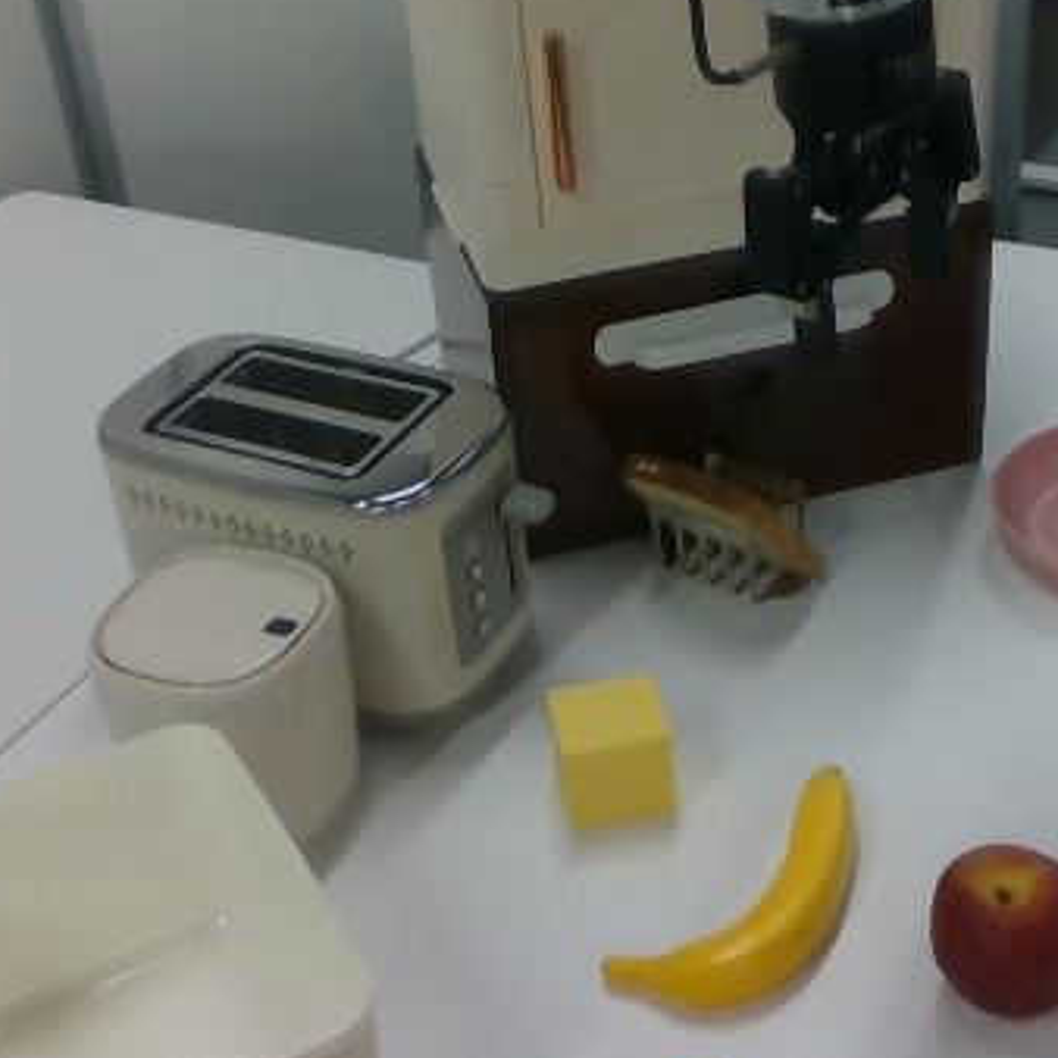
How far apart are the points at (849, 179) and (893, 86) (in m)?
0.05
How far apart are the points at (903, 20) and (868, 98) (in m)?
0.04
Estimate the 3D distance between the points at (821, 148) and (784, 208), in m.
0.04
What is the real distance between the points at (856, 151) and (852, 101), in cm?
3.6
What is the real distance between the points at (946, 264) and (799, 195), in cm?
13.5
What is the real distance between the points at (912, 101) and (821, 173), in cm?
5.1
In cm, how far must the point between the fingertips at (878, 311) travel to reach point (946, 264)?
4.6
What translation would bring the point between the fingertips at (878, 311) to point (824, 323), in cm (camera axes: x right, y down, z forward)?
-3.2, 0.9, -4.2
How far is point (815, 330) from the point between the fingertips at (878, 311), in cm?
5.7
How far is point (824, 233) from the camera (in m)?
0.89
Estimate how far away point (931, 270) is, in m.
0.97
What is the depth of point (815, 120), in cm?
86.5
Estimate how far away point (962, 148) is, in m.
0.94
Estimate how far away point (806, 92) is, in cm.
86.0
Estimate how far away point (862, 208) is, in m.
0.89
